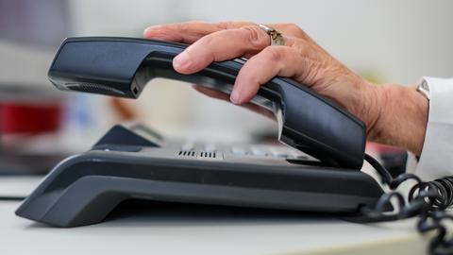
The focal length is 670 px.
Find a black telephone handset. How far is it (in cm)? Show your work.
Pixel: (156, 59)
Opposite edges: (59, 48), (362, 136)
Apparent size = sqrt((362 - 59)^2 + (136 - 48)^2) = 316 px
Physical size: about 20.0 cm
Distance from the camera = focal length * physical size / apparent size = 670 * 20.0 / 316 = 42.4 cm
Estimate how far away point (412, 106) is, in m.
0.536
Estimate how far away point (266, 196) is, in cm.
37.8
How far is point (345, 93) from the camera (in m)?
0.495
